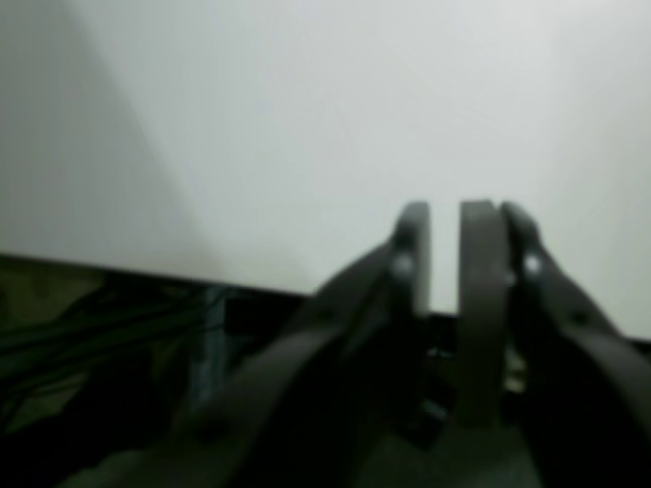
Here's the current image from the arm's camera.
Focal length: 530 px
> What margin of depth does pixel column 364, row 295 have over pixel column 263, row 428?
26 mm.
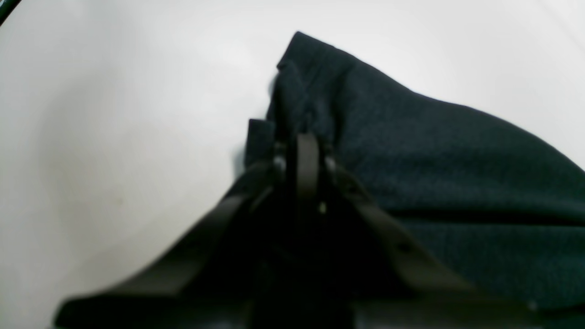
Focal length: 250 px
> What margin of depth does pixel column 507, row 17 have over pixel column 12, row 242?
45 mm.
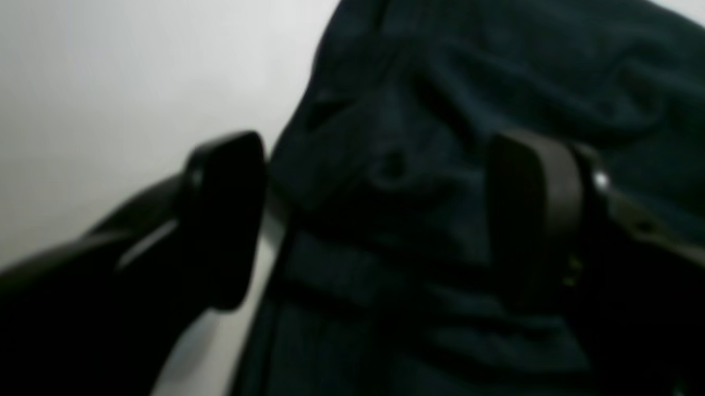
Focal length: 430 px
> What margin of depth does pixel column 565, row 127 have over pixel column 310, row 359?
26 mm.
